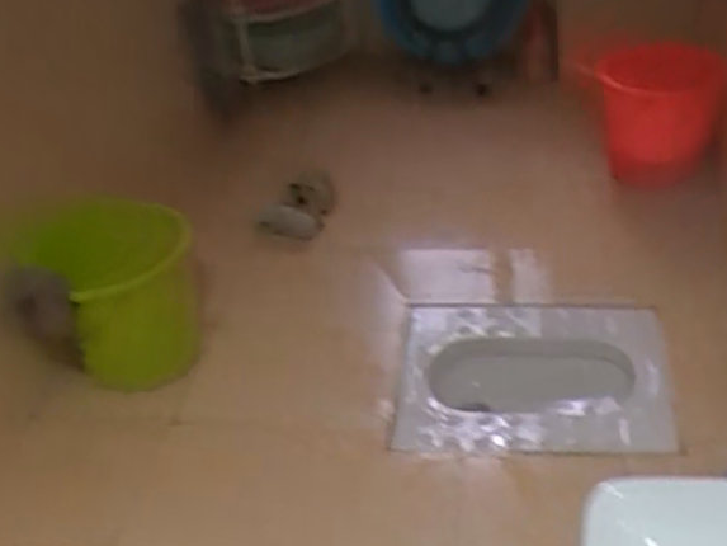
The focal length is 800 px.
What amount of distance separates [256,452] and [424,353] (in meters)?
0.427

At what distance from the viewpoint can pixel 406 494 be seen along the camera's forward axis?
58.46 inches

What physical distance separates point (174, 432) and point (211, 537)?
229 millimetres

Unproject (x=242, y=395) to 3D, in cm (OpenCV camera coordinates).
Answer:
(-24.0, 24.6, 164.0)

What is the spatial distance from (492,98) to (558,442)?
981 mm

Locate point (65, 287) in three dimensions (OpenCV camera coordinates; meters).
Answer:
(-0.535, 0.027, 1.508)

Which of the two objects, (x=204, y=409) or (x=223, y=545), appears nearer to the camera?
(x=223, y=545)

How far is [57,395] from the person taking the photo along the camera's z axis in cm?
156.5

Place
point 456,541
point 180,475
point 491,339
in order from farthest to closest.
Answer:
1. point 491,339
2. point 180,475
3. point 456,541

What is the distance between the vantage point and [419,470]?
1517mm

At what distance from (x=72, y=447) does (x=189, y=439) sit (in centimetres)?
20.4

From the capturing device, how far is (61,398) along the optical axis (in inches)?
61.76

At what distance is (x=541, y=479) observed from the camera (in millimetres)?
1424

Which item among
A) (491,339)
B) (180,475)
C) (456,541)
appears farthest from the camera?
(491,339)

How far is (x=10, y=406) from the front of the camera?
1.504m

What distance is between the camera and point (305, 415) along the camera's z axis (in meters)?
1.609

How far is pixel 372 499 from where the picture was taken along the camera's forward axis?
149.6 cm

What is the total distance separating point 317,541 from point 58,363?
60.3 centimetres

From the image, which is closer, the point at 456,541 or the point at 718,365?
the point at 456,541

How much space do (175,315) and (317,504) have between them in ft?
1.515

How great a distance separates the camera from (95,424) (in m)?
1.570

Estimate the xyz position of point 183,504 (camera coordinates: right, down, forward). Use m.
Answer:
(-0.325, 0.421, 1.490)
